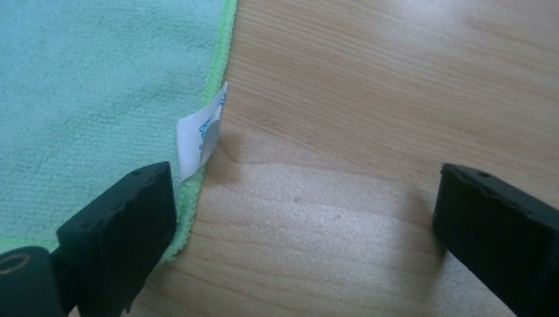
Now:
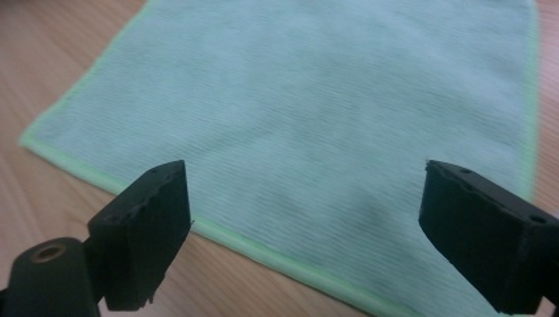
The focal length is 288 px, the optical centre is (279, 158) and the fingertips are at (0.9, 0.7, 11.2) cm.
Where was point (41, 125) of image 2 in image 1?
out of view
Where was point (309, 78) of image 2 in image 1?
out of view
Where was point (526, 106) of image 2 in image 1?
[223, 6]
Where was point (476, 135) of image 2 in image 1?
[171, 44]
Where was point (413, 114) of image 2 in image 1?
[104, 37]
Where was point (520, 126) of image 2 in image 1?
[215, 26]
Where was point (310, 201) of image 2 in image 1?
out of view
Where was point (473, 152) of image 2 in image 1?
[162, 61]
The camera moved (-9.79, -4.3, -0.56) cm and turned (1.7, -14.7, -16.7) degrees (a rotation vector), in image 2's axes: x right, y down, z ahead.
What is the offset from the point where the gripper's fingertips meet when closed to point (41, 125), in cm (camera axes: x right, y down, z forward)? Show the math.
Match in image 1: out of view, so can't triangulate
Depth ≈ 17.0 cm
Right of the camera ≈ -14.2 cm
Down from the camera ≈ -1.9 cm
Offset = (right, down, depth) − fingertips = (-14.2, -1.9, 17.0) − (0.9, 0.7, 11.2) = (-15.1, -2.6, 5.8) cm
Between the fingers? no
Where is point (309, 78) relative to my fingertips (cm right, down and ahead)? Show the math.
Match in image 1: out of view, so can't triangulate
Depth ≈ 16.7 cm
Right of the camera = (x − centre x) × depth ÷ focal length = (309 − 279) × 16.7 ÷ 288 = 1.7 cm
Down from the camera = (y − centre y) × depth ÷ focal length = (78 − 158) × 16.7 ÷ 288 = -4.6 cm
Offset = (right, down, depth) − fingertips = (1.7, -4.6, 16.7) − (0.9, 0.7, 11.2) = (0.8, -5.3, 5.5) cm
Between the fingers? no
